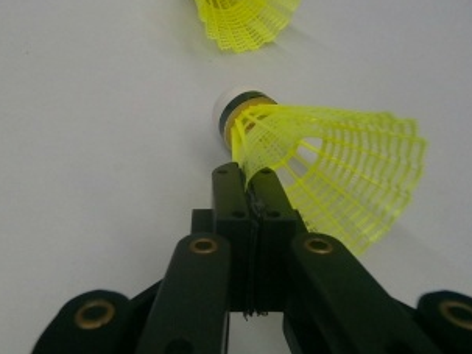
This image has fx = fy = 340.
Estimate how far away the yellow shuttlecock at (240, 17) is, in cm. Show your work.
Physical span ≈ 5.5 cm
Endpoints: (200, 17), (290, 17)
Apparent span = 290 - 200 = 90 px
Distance from the camera = focal length * physical span / apparent span = 340 * 5.5 / 90 = 20.8 cm
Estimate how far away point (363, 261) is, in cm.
12.7
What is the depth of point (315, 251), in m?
0.07
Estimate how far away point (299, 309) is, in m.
0.07
